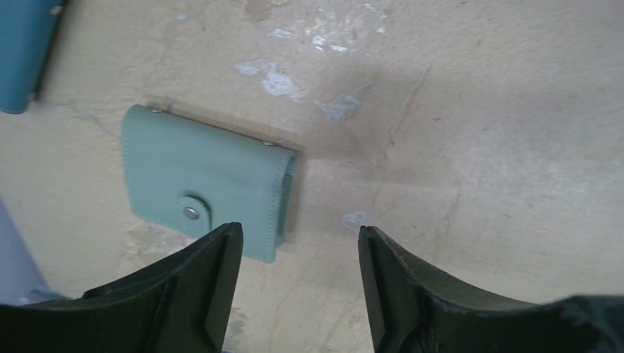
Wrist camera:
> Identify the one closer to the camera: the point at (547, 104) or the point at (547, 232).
point at (547, 104)
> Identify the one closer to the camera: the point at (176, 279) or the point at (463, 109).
point at (176, 279)
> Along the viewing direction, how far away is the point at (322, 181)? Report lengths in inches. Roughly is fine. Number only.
7
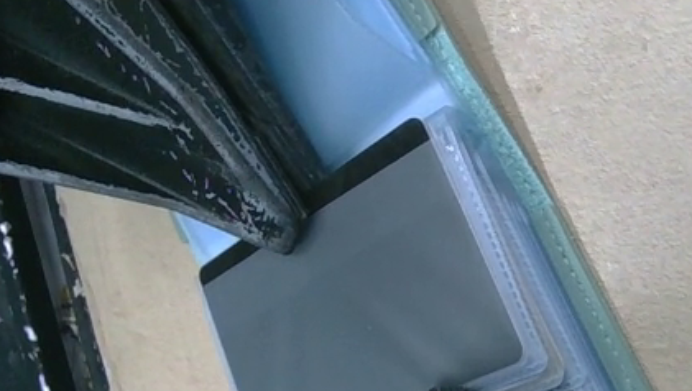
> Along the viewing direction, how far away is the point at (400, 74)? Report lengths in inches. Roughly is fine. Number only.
6
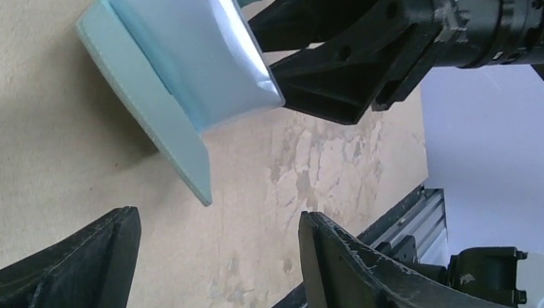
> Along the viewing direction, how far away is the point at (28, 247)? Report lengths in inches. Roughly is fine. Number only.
7
